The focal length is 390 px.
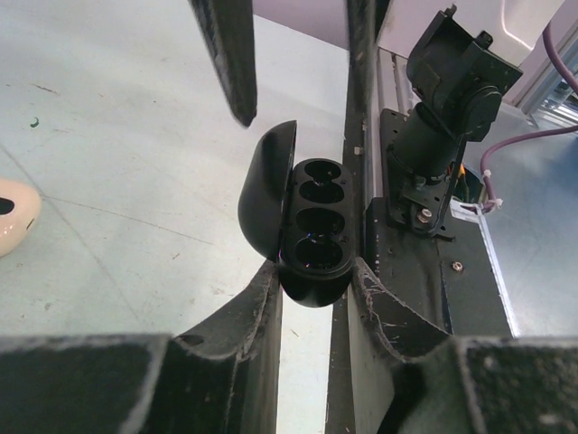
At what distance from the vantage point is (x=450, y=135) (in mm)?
346

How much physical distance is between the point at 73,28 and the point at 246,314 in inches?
17.45

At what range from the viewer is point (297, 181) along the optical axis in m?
0.14

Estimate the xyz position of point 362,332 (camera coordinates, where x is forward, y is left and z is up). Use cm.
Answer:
(8.4, -1.6, -2.5)

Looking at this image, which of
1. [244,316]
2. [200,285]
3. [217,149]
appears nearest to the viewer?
[244,316]

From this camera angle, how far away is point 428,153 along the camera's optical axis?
367 millimetres

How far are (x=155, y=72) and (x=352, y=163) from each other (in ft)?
0.73

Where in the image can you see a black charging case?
(311, 237)

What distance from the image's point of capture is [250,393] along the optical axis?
0.222 ft

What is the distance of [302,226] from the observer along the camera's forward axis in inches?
4.94

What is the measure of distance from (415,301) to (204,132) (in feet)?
0.78

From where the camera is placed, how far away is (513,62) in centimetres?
29.2

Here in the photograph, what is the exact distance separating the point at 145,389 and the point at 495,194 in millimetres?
475

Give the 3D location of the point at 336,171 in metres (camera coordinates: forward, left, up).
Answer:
(0.145, -0.018, 0.017)

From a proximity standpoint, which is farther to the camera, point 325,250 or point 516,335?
point 516,335

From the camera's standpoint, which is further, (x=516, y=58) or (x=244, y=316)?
(x=516, y=58)

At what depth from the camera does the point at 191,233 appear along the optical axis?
28.6 centimetres

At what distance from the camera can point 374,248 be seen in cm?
32.6
